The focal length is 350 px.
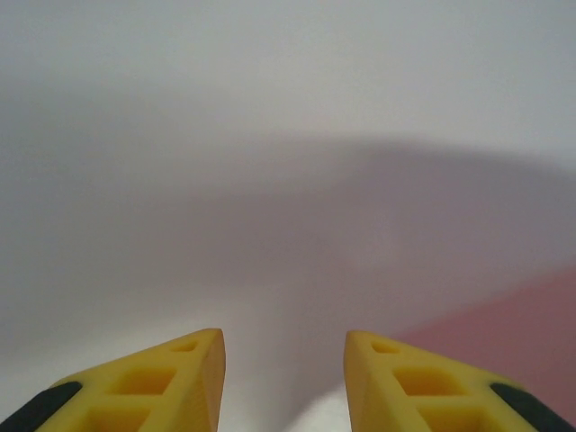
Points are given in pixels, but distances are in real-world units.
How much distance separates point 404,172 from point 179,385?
184 mm

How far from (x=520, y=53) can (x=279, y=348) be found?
1.034 feet

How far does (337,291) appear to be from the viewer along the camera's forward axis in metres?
0.178

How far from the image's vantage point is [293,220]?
173mm

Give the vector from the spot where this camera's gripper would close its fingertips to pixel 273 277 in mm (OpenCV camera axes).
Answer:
(-7, -6, 71)

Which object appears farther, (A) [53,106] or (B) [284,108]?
(B) [284,108]

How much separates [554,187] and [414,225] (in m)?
0.168

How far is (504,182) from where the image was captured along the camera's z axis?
0.257 m

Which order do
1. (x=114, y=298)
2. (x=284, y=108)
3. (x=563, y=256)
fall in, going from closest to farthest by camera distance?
(x=114, y=298) → (x=284, y=108) → (x=563, y=256)

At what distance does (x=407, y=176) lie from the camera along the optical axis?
0.213m

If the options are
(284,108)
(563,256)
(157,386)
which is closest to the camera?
(157,386)

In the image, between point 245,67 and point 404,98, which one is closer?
point 245,67

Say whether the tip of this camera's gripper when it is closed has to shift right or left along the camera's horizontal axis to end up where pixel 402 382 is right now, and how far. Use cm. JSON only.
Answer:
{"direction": "right", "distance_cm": 2.2}

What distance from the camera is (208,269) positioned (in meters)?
0.151

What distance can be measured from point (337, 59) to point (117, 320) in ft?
0.575

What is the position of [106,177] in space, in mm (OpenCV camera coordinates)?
(-70, -15, 139)

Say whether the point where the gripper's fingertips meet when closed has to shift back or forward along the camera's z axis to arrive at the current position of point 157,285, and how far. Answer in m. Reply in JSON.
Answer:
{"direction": "forward", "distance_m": 0.048}

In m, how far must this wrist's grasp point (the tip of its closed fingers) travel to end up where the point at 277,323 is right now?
0.070

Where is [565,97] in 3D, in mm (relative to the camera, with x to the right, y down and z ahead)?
(257, -108, 319)

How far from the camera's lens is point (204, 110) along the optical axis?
0.162m

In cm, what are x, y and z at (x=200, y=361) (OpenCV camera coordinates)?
(-1.7, 2.9, 7.1)

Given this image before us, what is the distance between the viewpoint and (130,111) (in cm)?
14.7

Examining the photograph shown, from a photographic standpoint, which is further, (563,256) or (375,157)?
(563,256)

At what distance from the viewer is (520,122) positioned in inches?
11.02

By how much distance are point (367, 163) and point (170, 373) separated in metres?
0.160

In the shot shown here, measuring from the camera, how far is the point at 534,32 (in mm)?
313

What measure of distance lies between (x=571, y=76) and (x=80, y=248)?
0.428 metres
